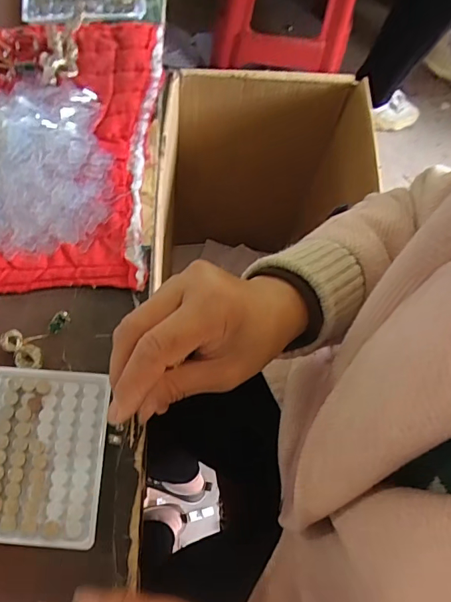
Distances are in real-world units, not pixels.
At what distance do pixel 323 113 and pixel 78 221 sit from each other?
0.642m

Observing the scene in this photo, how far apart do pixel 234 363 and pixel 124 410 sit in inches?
2.65

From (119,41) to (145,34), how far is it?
2.9 cm

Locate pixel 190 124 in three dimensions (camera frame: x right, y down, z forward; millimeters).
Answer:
(-77, -315, 920)

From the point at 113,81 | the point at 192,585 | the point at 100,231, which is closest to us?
the point at 100,231

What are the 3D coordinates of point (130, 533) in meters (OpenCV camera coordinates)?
(-0.068, 0.169, 0.290)

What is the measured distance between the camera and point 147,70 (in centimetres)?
49.9

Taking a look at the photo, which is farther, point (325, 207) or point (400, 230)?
point (325, 207)

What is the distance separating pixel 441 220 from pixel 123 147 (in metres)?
0.296

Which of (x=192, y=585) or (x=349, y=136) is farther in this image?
(x=349, y=136)

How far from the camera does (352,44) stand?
1.552 m

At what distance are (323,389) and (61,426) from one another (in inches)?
9.04

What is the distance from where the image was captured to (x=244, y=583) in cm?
66.6

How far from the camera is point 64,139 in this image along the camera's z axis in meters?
0.436

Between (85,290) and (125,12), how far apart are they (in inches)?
13.09

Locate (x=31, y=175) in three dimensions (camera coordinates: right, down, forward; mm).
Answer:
(-179, -110, 414)

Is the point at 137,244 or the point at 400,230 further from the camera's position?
the point at 137,244

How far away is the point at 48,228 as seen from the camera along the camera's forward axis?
397 mm

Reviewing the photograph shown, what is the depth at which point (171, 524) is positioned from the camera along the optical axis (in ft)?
2.432

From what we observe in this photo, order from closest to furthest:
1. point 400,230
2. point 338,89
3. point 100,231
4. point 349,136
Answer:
point 400,230, point 100,231, point 338,89, point 349,136

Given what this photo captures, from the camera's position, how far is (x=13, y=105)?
44.4cm

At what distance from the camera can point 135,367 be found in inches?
8.59

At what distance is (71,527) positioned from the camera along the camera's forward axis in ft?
0.917
